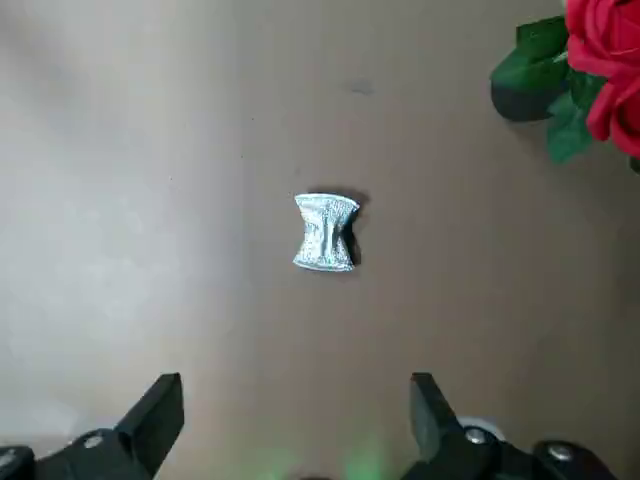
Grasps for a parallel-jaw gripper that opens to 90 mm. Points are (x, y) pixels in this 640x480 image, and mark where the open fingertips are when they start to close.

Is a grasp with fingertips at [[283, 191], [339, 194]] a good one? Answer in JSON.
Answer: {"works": false, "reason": "finger_hits_object"}

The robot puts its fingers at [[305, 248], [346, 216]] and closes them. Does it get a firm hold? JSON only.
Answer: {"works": false, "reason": "too_narrow"}

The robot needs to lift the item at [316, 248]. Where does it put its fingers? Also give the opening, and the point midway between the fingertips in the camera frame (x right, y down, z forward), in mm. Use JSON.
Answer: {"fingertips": [[299, 231], [352, 234]], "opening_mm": 80, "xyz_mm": [7, -14, 589]}

